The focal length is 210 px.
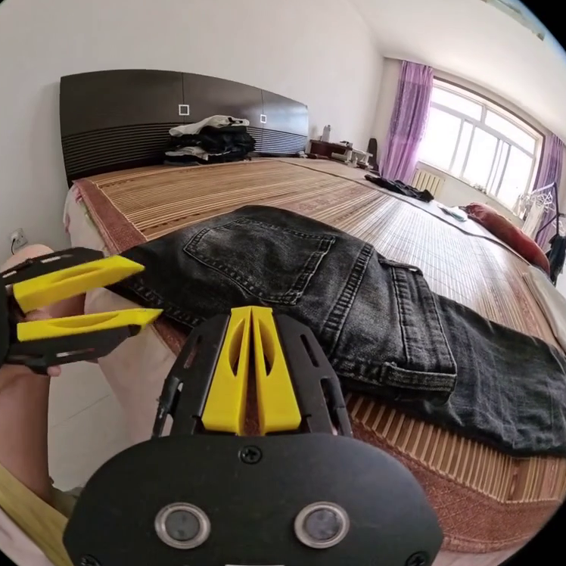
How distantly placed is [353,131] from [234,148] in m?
3.67

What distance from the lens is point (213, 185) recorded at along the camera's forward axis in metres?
0.80

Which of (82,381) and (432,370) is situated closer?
(432,370)

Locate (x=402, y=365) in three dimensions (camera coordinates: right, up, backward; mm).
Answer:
(144, -96, -224)

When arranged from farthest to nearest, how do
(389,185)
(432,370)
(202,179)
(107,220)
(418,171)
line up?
(418,171) > (389,185) > (202,179) > (107,220) > (432,370)

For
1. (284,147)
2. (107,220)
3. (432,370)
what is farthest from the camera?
(284,147)

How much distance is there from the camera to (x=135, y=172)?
0.95 metres

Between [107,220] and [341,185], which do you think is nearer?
[107,220]

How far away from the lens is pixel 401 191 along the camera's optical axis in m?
1.50

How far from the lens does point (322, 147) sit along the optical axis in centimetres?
281.1

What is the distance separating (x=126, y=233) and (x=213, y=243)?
244 millimetres

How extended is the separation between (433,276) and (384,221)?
1.198 ft

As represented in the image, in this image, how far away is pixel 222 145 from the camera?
114.3 centimetres

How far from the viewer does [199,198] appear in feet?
2.13

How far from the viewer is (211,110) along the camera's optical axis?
4.780 feet

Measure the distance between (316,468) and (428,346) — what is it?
0.28m

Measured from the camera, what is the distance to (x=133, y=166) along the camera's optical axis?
115.5 cm

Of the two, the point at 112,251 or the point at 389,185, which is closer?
the point at 112,251

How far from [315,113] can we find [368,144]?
7.779 ft

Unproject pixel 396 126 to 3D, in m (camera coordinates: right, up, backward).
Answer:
(2.611, 3.390, -3.633)

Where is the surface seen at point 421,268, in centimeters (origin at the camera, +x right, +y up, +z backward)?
(39.2, 4.1, -53.5)

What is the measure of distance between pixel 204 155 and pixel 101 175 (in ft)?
2.29

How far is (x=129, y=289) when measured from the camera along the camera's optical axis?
10.62 inches
